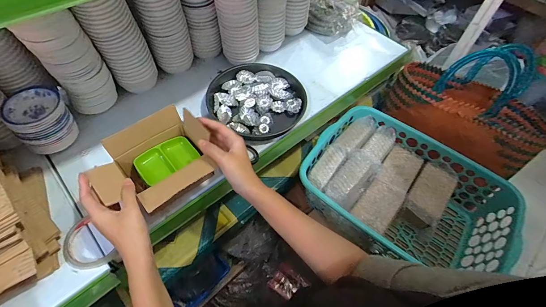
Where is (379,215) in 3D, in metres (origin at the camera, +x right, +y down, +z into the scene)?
(0.241, 0.142, 0.650)

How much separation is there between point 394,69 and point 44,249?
37.59 inches

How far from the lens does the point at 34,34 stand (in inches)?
17.82

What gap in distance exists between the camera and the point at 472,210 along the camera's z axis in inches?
29.72

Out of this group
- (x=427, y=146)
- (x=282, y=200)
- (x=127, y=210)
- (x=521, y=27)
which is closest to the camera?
(x=127, y=210)

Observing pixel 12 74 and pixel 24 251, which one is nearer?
pixel 24 251

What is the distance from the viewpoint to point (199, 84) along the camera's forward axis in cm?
69.9

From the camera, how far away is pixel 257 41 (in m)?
0.706

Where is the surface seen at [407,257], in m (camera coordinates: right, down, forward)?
(0.263, 0.203, 0.557)

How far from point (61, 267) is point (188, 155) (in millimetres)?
255

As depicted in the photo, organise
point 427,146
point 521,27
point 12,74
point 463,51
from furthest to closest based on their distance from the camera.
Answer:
1. point 521,27
2. point 463,51
3. point 427,146
4. point 12,74

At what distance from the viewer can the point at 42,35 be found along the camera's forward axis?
0.461m

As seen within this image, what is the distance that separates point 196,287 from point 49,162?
0.505 metres

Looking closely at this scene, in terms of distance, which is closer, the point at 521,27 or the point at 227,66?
the point at 227,66

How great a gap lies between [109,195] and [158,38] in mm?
366

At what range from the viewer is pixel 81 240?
0.465m

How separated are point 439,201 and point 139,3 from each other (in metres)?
0.784

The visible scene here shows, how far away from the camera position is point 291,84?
2.234ft

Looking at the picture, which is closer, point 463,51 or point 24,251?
point 24,251

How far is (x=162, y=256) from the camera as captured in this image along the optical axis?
58.6 cm

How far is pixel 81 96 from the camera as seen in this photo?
56.0 cm

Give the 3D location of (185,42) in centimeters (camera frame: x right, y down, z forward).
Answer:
(-20.1, -25.6, 66.0)

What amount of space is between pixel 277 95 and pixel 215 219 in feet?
1.028
